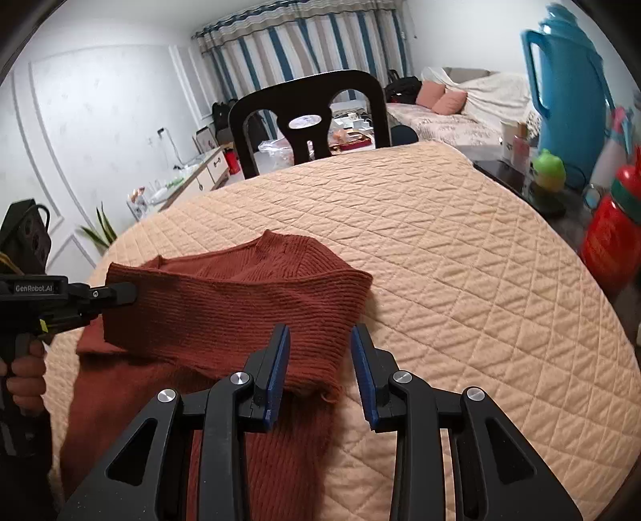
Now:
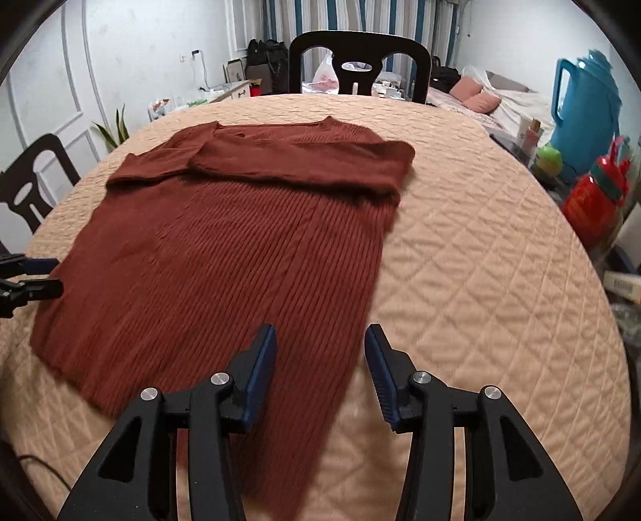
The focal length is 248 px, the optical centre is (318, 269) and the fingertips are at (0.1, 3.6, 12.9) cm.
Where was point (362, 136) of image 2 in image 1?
[305, 259]
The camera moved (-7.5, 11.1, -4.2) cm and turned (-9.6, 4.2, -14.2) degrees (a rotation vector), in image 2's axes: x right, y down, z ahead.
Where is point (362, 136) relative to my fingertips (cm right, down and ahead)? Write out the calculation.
Match in image 1: (305, 259)
Lens distortion: too large to triangulate
Depth by eye ≈ 27.1 cm
Right of the camera ≈ 5.4 cm
Down from the camera ≈ -16.4 cm
From the fingertips = (right, down, depth) - fingertips = (5.4, -16.4, 27.1) - (0.1, 3.6, 12.9) = (5.3, -20.0, 14.2) cm
If I closed now, would that point be between the fingertips? no
